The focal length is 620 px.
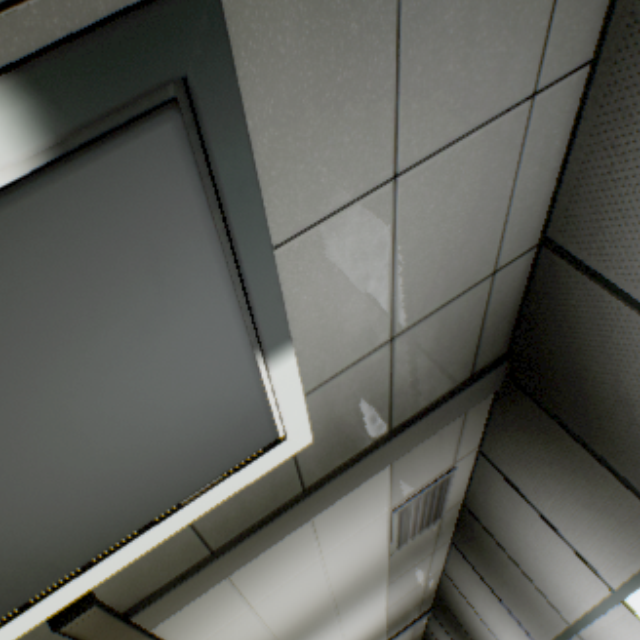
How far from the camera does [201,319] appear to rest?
1.58 m

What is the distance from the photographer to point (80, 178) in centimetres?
108

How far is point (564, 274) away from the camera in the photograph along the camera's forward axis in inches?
99.1

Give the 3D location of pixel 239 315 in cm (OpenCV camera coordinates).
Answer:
(-23, -2, 167)

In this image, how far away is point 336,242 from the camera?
1744 mm

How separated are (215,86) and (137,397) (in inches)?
34.7

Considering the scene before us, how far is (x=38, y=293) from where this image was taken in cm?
120

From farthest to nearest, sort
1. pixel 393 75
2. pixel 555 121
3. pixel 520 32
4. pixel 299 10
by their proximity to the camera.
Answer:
pixel 555 121, pixel 520 32, pixel 393 75, pixel 299 10

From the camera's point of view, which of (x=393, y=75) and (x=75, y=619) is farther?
(x=75, y=619)

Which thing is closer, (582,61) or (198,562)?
(582,61)

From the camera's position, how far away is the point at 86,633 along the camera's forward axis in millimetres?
2434

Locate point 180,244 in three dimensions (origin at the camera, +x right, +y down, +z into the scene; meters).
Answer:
(-0.32, -0.17, 1.35)

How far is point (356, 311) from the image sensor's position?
2.07 m

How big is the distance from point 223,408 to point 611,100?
1452 millimetres

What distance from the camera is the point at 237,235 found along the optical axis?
1.43m

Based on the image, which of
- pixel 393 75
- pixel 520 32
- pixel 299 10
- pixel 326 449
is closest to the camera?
pixel 299 10

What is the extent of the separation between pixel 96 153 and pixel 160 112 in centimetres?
14

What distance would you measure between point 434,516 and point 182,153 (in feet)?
13.3

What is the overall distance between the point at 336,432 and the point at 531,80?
4.98 feet

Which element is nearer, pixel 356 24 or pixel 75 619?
pixel 356 24

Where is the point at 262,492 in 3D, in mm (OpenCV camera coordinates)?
(-257, 711, 2647)

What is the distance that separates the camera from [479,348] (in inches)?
117

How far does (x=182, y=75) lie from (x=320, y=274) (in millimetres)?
838
